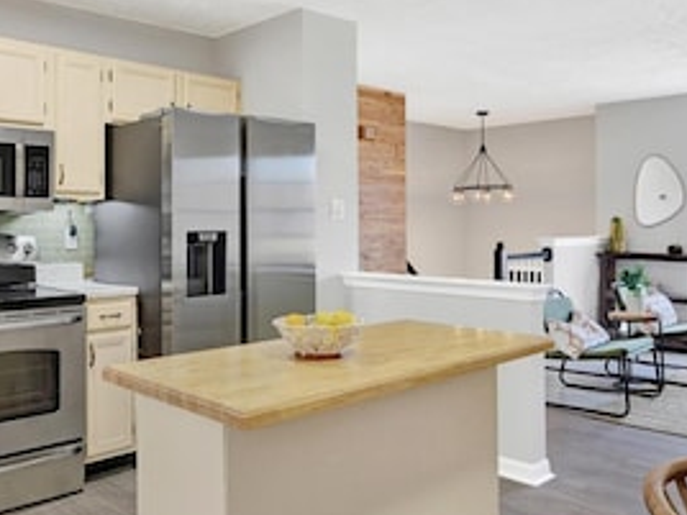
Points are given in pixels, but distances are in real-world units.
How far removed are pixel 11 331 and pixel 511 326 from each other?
2.35m

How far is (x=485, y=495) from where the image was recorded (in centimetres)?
258

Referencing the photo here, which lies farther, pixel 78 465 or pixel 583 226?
pixel 583 226

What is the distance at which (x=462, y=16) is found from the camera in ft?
14.2

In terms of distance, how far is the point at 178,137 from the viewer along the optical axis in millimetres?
3359

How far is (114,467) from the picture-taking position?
11.8 feet

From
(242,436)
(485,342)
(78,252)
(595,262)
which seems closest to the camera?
(242,436)

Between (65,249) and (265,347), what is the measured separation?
2.07 metres

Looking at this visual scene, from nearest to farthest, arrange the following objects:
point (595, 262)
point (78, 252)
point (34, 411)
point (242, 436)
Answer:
1. point (242, 436)
2. point (34, 411)
3. point (78, 252)
4. point (595, 262)

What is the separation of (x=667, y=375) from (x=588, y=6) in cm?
334

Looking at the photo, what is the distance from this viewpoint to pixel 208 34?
4.44 m

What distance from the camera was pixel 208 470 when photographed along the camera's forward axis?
175cm

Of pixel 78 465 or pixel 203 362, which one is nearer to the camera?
pixel 203 362

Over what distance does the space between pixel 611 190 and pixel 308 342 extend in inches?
254

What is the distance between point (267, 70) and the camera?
13.8 ft

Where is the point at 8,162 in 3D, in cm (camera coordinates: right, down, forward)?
(-163, -46, 328)

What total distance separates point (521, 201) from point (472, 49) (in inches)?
164

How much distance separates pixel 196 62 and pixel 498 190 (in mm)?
4679

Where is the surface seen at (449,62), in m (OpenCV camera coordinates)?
(0.79, -1.51, 5.51)

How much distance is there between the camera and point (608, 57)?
18.2 feet

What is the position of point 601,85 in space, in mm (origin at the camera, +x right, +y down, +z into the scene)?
(2311, -1576, 6656)

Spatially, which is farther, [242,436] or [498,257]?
[498,257]

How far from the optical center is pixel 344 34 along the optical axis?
4.29 meters
